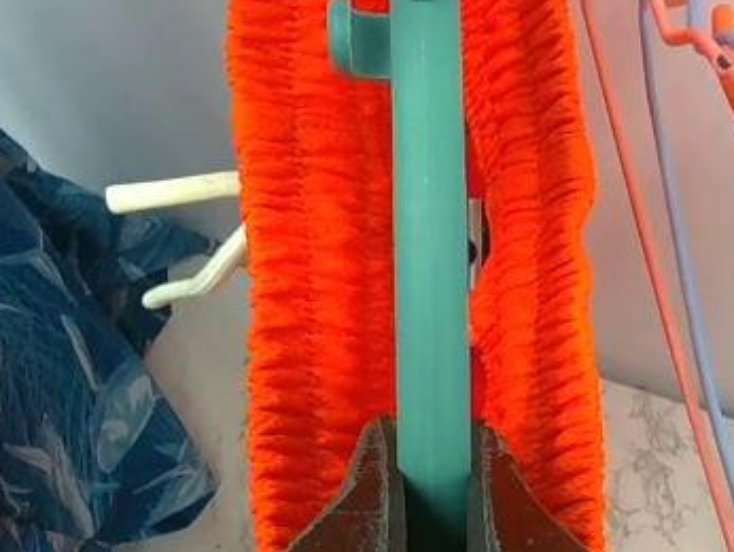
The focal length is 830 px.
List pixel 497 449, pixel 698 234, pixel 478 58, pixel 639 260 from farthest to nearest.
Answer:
pixel 639 260
pixel 698 234
pixel 478 58
pixel 497 449

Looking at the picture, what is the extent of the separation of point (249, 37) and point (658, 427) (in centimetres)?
51.7

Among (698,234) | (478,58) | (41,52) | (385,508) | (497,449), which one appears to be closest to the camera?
(385,508)

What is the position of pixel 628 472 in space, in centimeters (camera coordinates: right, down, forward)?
(18.9, 14.1, 57.6)

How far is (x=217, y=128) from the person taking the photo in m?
0.556

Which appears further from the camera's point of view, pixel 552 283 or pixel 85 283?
pixel 85 283

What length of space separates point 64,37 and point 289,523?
1.517 ft

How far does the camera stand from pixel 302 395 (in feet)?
0.495

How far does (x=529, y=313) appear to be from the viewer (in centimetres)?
14.6

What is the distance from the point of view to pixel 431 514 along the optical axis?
0.109 metres

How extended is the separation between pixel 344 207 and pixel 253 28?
40 mm

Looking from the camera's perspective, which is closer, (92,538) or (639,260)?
(92,538)

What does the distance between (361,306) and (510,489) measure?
56 mm

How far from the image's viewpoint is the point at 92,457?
19.55 inches

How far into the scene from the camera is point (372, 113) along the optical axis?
0.529 ft

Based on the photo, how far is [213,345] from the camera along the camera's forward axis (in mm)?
637

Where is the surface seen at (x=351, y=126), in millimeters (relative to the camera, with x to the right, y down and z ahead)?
(-3, -28, 161)

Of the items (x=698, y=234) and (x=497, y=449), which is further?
(x=698, y=234)

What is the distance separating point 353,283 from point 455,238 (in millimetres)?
41

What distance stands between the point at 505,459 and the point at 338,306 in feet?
0.156

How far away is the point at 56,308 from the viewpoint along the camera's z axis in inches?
19.42

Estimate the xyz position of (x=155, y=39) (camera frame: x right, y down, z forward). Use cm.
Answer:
(-12.1, -13.7, 50.7)

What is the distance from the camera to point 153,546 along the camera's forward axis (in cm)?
55.2
